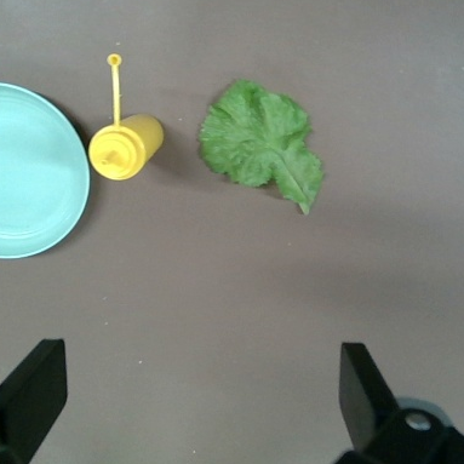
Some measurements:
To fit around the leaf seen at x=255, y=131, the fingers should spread 14.1cm.
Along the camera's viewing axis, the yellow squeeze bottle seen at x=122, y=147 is 38.4cm out.
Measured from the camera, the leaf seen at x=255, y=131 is 51.2cm away.
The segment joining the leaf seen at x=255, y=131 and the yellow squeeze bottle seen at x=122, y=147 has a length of 17.3cm.
